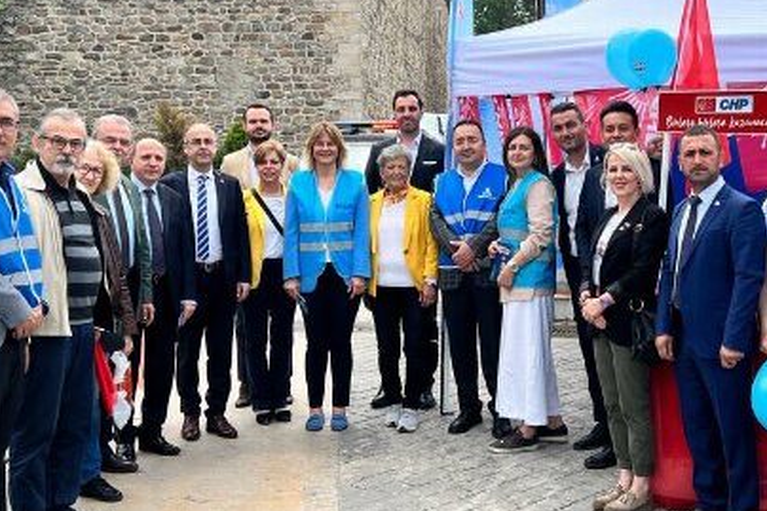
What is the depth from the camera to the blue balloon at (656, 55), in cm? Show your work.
Edge pixels: (653, 28), (653, 88)
Actual span across the line of sight ≈ 35.0 cm
Span in the image = 88 - 28 = 60 px
Focal length ≈ 1040 px
Distance from the camera = focal length × actual span / span in the image = 1040 × 35.0 / 60 = 606.7 cm
